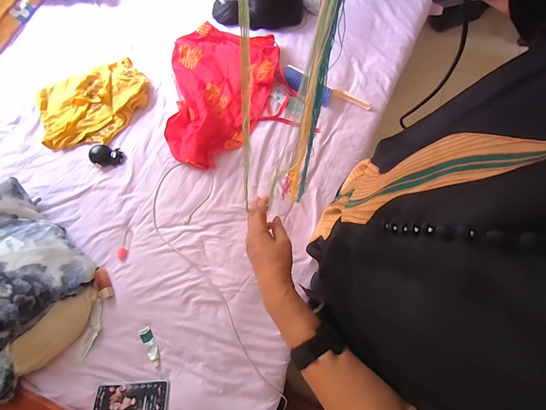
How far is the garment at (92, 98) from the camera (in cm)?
85.3
